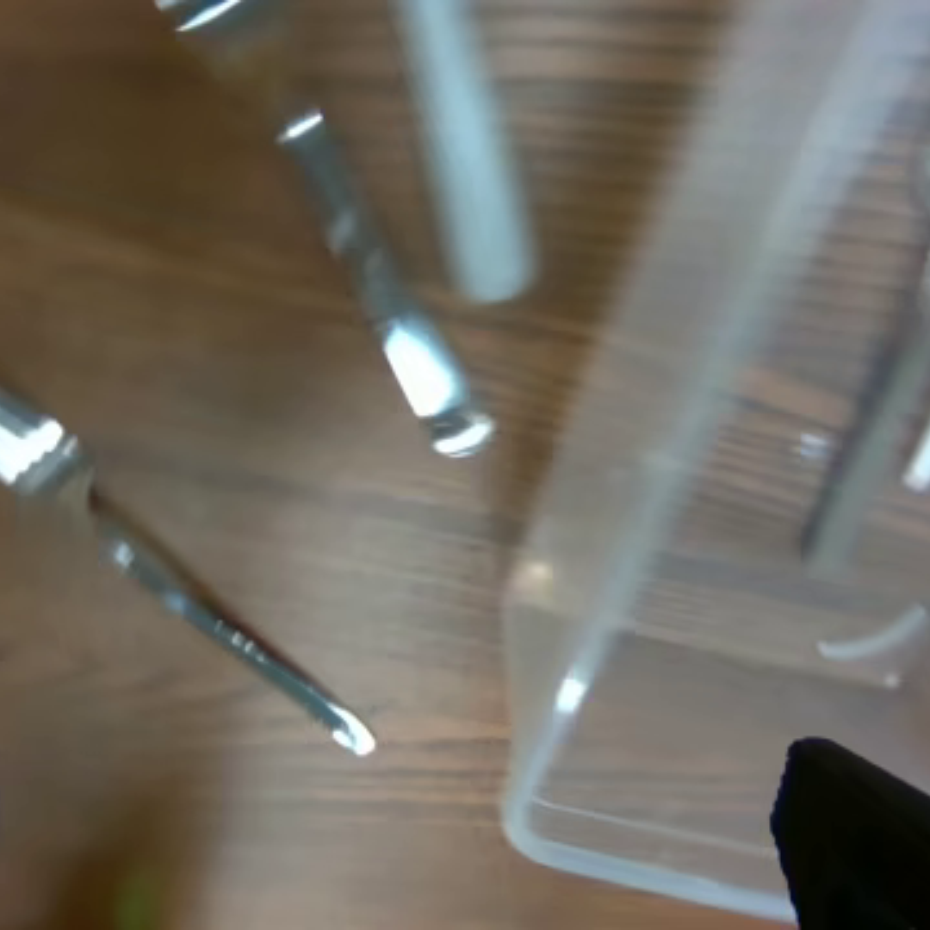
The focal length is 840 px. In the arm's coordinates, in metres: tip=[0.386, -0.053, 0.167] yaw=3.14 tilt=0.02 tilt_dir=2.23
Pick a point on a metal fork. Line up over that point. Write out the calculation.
Metal fork: pixel (6, 437)
Where the gripper would land: (380, 311)
Gap right in the picture ≈ -0.122 m
Gap up in the picture ≈ -0.043 m
Picture right, in the arm's axes = (cos(yaw), sin(yaw)) = (cos(3.14), sin(3.14)) = (-1.000, 0.002)
Picture up, in the arm's axes = (-sin(yaw), cos(yaw)) = (-0.002, -1.000)
Move = gap right × picture right + gap up × picture up = -0.122 × (-1.000, 0.002) + (-0.043) × (-0.002, -1.000) = (0.122, 0.043) m
Goal = tip + move = (0.386, -0.053) + (0.122, 0.043) = (0.508, -0.010) m
Distance to move = √(0.122² + 0.043²) = 0.129 m
Lined up before the move (within 0.02 m)? 0.129 ≥ 0.02, so no
